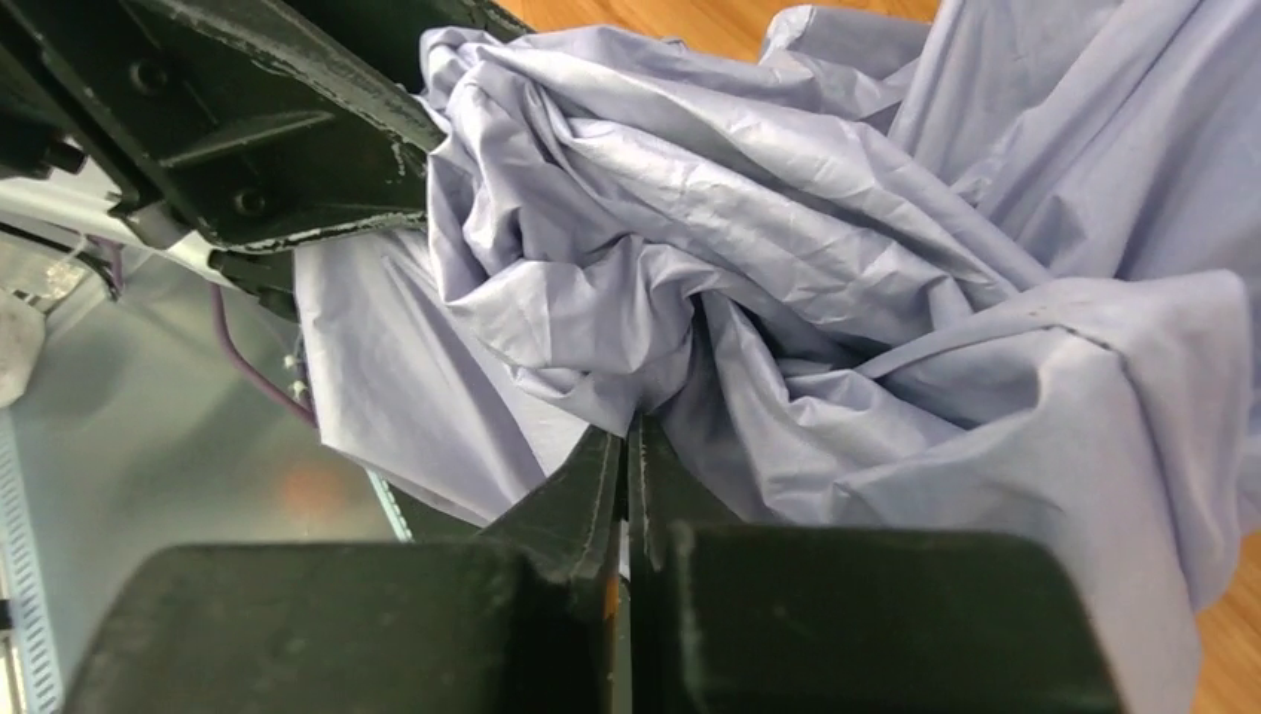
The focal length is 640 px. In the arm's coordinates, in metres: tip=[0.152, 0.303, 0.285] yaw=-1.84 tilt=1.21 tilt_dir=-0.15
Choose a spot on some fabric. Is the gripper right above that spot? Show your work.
Fabric: at (878, 252)
Where the gripper would land: (621, 428)
Error right in the image ≈ 0.058 m
Error up in the image ≈ 0.023 m
Image right, in the arm's axes = (cos(yaw), sin(yaw)) = (cos(-1.84), sin(-1.84)) = (-0.266, -0.964)
Image up, in the arm's axes = (-sin(yaw), cos(yaw)) = (0.964, -0.266)
Move = error right · image right + error up · image up = 0.058 · (-0.266, -0.964) + 0.023 · (0.964, -0.266) = (0.007, -0.062) m
Target = tip + move = (0.152, 0.303) + (0.007, -0.062) = (0.159, 0.241) m
Distance to move = √(0.007² + (-0.062)²) = 0.062 m
Lined up (within 0.02 m)? 0.062 ≥ 0.02, so no
